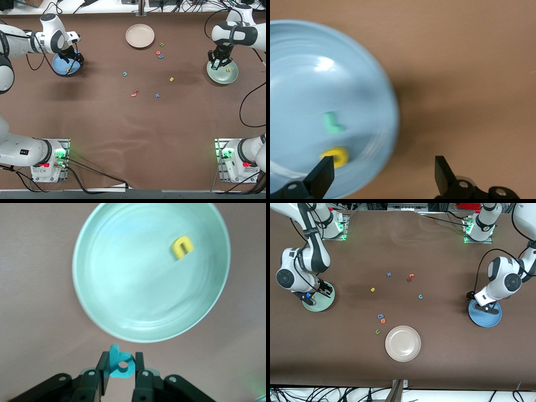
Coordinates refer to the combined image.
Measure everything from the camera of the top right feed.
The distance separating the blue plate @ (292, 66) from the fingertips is 13.6 cm.
